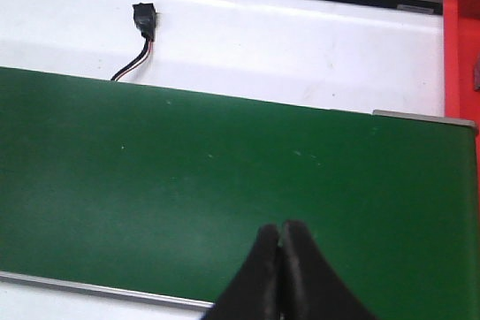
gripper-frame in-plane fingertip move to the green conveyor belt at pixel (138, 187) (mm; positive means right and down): -101, 66
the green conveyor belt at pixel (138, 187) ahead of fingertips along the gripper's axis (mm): 170
